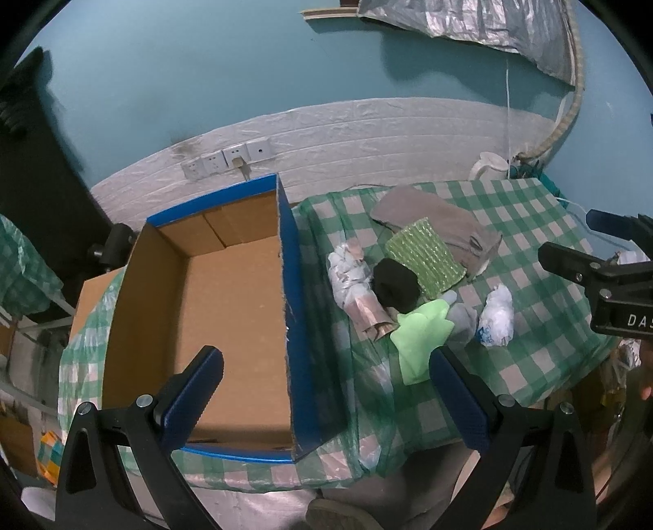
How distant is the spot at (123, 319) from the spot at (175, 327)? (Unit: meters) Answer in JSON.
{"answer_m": 0.097}
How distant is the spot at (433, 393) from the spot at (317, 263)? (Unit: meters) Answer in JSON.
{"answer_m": 0.226}
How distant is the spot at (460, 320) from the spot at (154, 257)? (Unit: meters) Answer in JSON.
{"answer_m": 0.422}
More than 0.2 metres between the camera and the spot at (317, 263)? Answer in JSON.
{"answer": true}
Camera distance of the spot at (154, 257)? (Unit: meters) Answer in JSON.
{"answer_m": 0.320}
